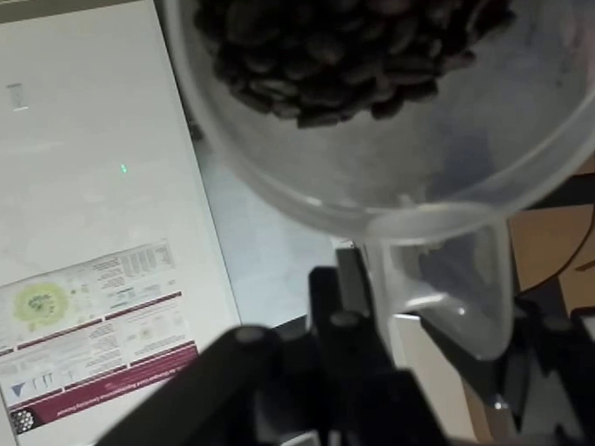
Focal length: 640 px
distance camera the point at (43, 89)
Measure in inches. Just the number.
84.3
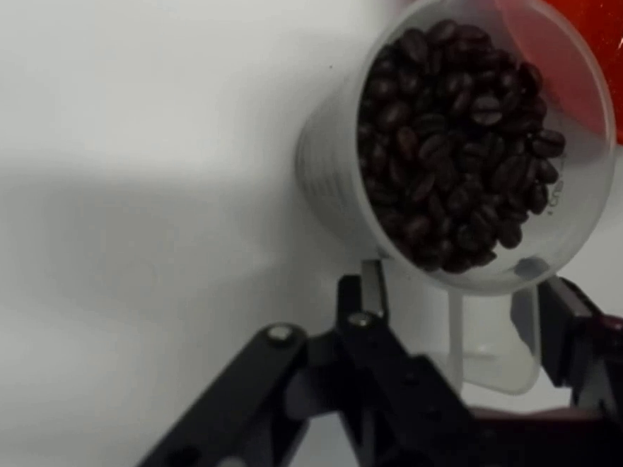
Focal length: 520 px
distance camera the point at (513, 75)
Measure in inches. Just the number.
6.0
